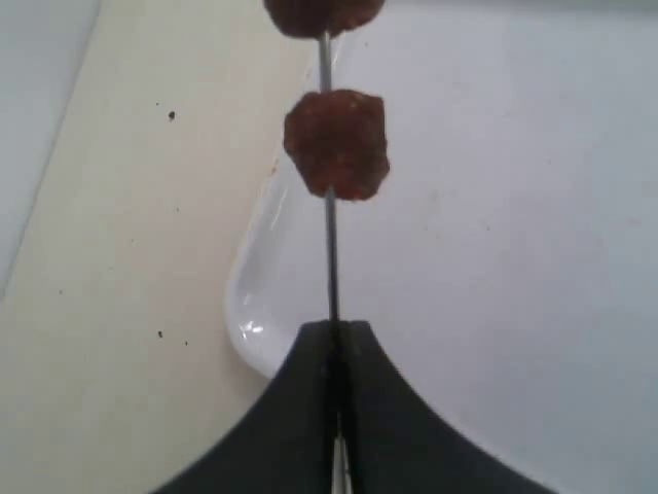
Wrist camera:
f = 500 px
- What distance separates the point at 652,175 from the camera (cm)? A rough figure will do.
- Estimated at 17 cm.
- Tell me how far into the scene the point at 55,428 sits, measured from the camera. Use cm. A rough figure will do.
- The camera is 30 cm from the point at 55,428.
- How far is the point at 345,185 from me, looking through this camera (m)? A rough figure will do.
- Looks like 0.10 m.
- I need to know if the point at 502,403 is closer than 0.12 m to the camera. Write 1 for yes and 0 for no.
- 0
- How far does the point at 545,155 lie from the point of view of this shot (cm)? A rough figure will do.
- Maybe 19 cm.
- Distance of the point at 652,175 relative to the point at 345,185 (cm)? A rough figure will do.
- 12 cm
